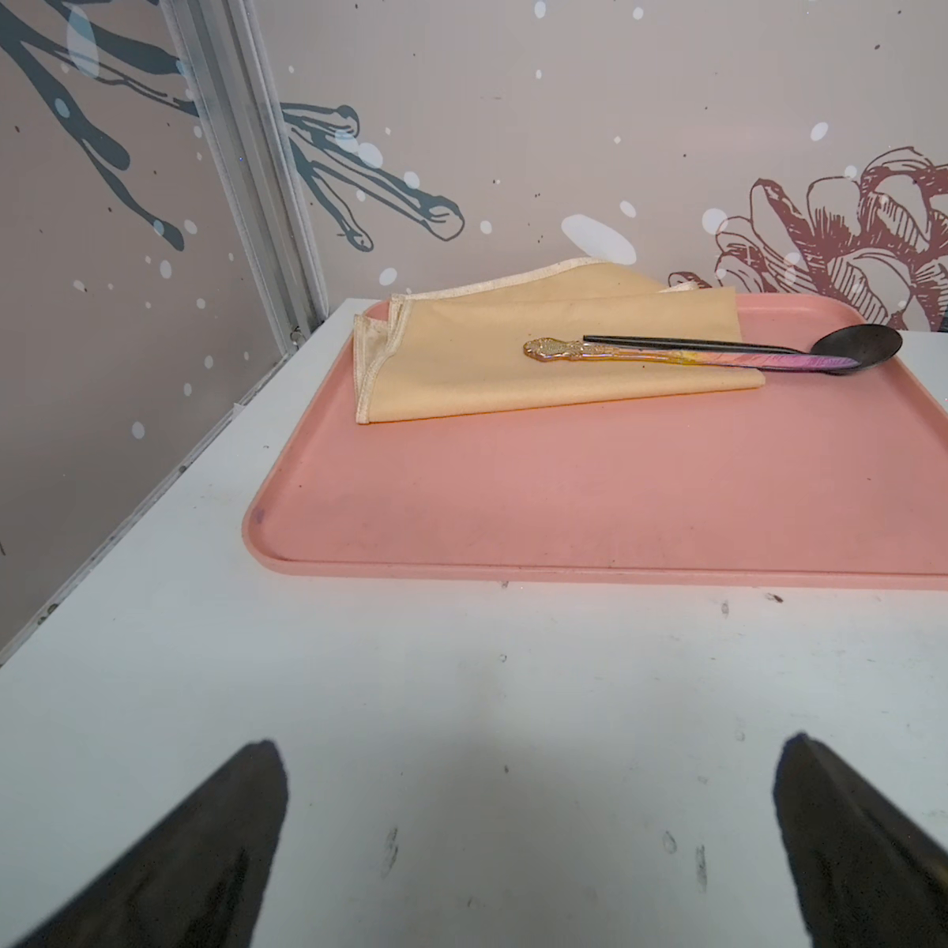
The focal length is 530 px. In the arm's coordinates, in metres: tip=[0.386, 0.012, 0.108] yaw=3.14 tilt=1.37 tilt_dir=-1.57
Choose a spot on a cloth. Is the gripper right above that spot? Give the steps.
Cloth: pixel (438, 363)
Where the gripper would land: (533, 928)
Gap right in the image ≈ -0.060 m
Gap up in the image ≈ 0.281 m
Image right, in the arm's axes = (cos(yaw), sin(yaw)) = (cos(3.14), sin(3.14)) = (-1.000, 0.002)
Image up, in the arm's axes = (-sin(yaw), cos(yaw)) = (-0.002, -1.000)
Move = gap right * image right + gap up * image up = -0.060 * (-1.000, 0.002) + 0.281 * (-0.002, -1.000) = (0.059, -0.281) m
Goal = tip + move = (0.386, 0.012) + (0.059, -0.281) = (0.445, -0.269) m
Length of the move = sqrt(0.059^2 + (-0.281)^2) = 0.287 m
Lined up (within 0.02 m)? 0.287 >= 0.02, so no
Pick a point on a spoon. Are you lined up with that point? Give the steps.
Spoon: pixel (865, 344)
Where the gripper would land: (533, 928)
Gap right in the image ≈ 0.229 m
Gap up in the image ≈ 0.284 m
Image right, in the arm's axes = (cos(yaw), sin(yaw)) = (cos(3.14), sin(3.14)) = (-1.000, 0.002)
Image up, in the arm's axes = (-sin(yaw), cos(yaw)) = (-0.002, -1.000)
Move = gap right * image right + gap up * image up = 0.229 * (-1.000, 0.002) + 0.284 * (-0.002, -1.000) = (-0.230, -0.284) m
Goal = tip + move = (0.386, 0.012) + (-0.230, -0.284) = (0.156, -0.272) m
Length of the move = sqrt((-0.230)^2 + (-0.284)^2) = 0.365 m
Lined up (within 0.02 m)? 0.365 >= 0.02, so no
